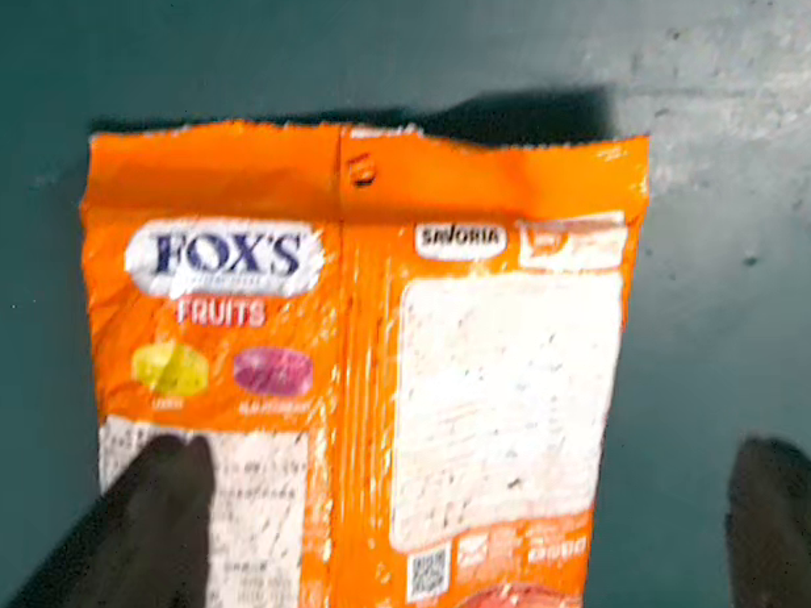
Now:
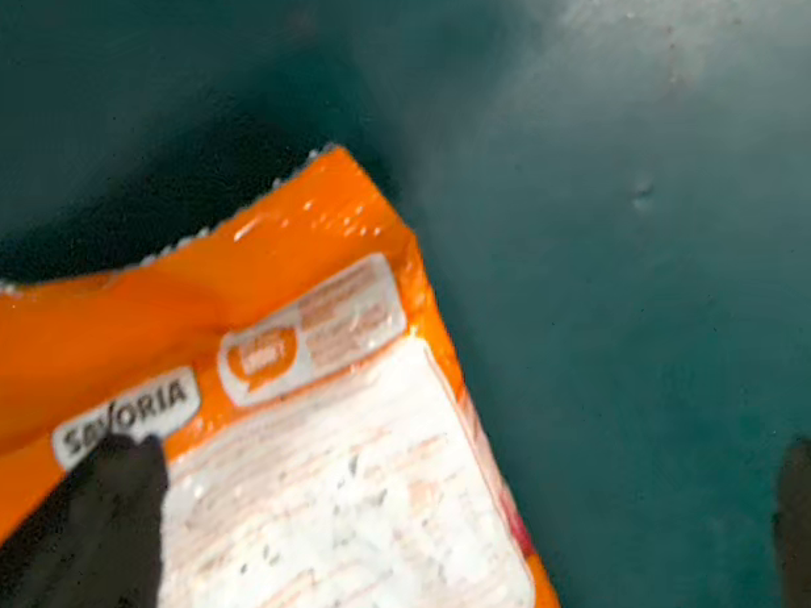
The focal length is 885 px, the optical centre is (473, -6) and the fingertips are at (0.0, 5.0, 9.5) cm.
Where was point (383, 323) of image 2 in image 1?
[611, 254]
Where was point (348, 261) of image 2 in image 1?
[608, 209]
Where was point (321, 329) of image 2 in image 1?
[581, 240]
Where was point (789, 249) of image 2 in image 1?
out of view
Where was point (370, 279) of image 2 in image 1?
[613, 226]
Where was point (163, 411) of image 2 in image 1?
[482, 243]
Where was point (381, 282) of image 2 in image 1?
[619, 231]
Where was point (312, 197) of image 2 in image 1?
[618, 156]
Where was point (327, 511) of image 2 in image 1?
[525, 361]
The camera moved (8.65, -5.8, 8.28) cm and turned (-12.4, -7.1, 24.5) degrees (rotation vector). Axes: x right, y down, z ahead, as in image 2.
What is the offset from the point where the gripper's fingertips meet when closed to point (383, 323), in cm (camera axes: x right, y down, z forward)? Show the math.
In image 1: (611, 254)
Lens distortion: small
Corrected for the turn = (611, 254) rotated by (12.4, 7.1, -24.5) degrees = (774, -37)
Shift in x = 774 - 383 = 391 px
Pixels from centre = 774 - 473 = 301 px
Depth = (focal length * move right - pixels from centre * move ahead) / shift = (885 * 8.65 - 301 * 8.28) / 391 = (7655.25 - 2492.28) / 391 = 5162.97 / 391 = 13.2 cm
Right of the camera ~ -1.3 cm
Down from the camera ~ 4.6 cm
Offset = (right, down, depth) - fingertips = (-1.3, 4.6, 13.2) - (0.0, 5.0, 9.5) = (-1.3, -0.4, 3.7) cm
Between the fingers? no
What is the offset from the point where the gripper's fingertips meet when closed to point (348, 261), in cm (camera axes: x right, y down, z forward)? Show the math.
In image 1: (608, 209)
Lens distortion: small
Corrected for the turn = (608, 209) rotated by (12.4, 7.1, -24.5) degrees = (754, -76)
Shift in x = 754 - 348 = 406 px
Pixels from centre = 754 - 473 = 281 px
Depth = (focal length * move right - pixels from centre * move ahead) / shift = (885 * 8.65 - 281 * 8.28) / 406 = (7655.25 - 2326.68) / 406 = 5328.57 / 406 = 13.1 cm
Right of the camera ~ -1.8 cm
Down from the camera ~ 3.7 cm
Offset = (right, down, depth) - fingertips = (-1.8, 3.7, 13.1) - (0.0, 5.0, 9.5) = (-1.8, -1.3, 3.6) cm
Between the fingers? no
